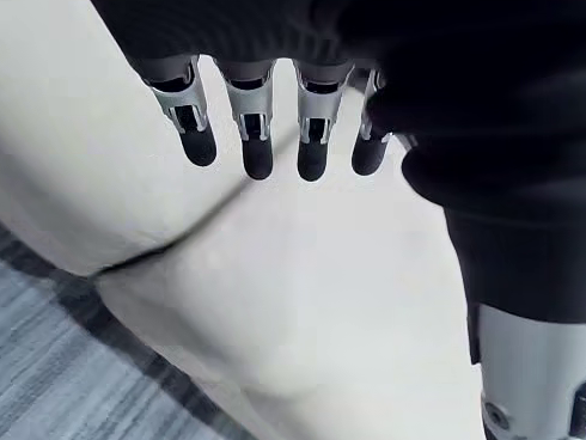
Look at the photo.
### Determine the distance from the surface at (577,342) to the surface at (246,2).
About 96 mm

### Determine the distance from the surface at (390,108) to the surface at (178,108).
About 100 mm

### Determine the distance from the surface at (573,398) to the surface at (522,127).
About 69 mm

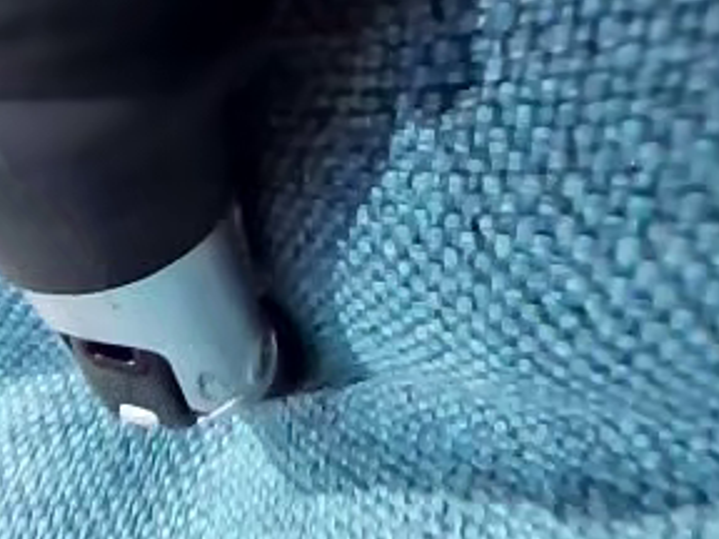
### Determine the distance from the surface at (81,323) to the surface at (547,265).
About 46 mm

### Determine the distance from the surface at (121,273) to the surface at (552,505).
About 46 mm

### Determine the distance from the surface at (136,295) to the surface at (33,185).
About 17 mm

